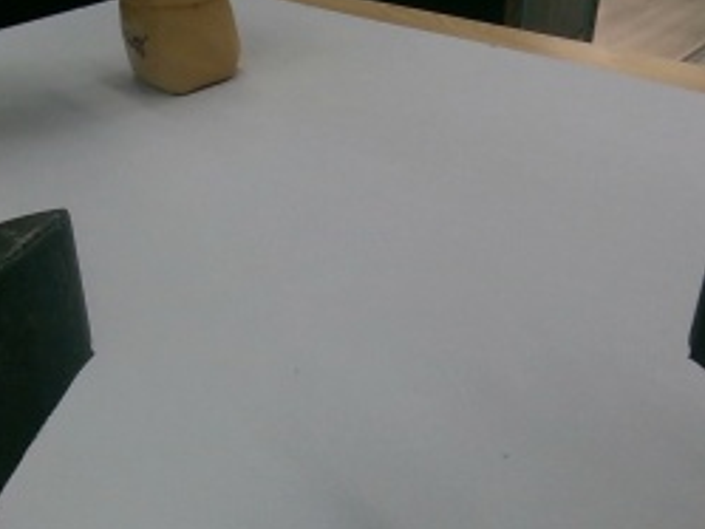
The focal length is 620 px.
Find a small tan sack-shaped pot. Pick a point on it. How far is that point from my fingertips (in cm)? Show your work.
Where the fingertips would meet: at (404, 287), depth ≈ 11.2 cm
Small tan sack-shaped pot: at (174, 7), depth ≈ 38.0 cm
Ahead = object depth − fingertip depth = 38.0 − 11.2 = 26.8 cm
Right of the fingertips ≈ -12.1 cm
Down from the fingertips ≈ -15.8 cm
Straight-line distance = √(ahead² + right² + down²) = √(26.8² + (-12.1)² + (-15.8)²) = 33.4 cm
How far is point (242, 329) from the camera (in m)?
0.229
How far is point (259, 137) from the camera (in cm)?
35.6
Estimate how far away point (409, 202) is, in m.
0.292
